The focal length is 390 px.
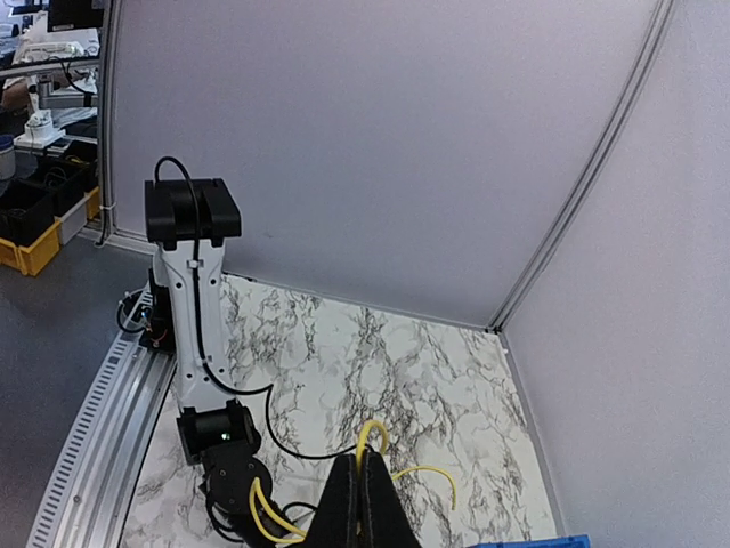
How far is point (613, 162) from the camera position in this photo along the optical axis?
2.272 feet

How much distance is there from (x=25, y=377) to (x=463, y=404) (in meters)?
0.822

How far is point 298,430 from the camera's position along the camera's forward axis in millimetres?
601

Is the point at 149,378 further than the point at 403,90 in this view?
No

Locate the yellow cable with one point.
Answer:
(366, 432)

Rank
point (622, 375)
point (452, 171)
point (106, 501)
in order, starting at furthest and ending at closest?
point (452, 171) → point (622, 375) → point (106, 501)

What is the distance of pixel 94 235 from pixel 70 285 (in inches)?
7.04

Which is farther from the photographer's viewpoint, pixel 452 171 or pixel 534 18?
pixel 452 171

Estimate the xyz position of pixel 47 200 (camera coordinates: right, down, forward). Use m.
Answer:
(-0.626, -0.144, 0.622)

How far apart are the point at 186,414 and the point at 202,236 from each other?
181 millimetres

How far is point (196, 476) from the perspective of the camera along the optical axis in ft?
1.588

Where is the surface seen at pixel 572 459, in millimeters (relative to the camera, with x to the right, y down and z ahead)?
(414, 360, 617)

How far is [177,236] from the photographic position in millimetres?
341

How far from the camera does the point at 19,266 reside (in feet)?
2.035

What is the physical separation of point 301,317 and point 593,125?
2.474ft

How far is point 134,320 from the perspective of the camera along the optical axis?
2.184 feet

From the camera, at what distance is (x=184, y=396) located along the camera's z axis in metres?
0.358

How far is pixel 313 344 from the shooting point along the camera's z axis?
76.2 cm
